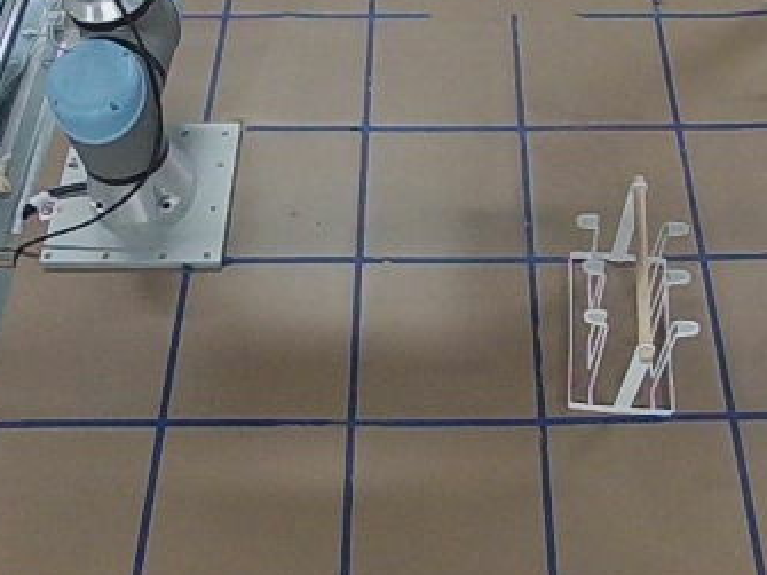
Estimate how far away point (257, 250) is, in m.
1.189
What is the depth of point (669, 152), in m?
1.267
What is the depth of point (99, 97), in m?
1.020
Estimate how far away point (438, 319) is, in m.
1.135
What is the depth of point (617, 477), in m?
1.025
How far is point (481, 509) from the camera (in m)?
1.005
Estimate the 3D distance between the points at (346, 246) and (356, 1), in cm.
50.2
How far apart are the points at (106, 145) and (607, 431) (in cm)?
72.2
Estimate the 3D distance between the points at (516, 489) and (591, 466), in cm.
9.7
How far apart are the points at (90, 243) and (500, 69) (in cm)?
67.5
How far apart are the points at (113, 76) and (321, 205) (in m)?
0.328
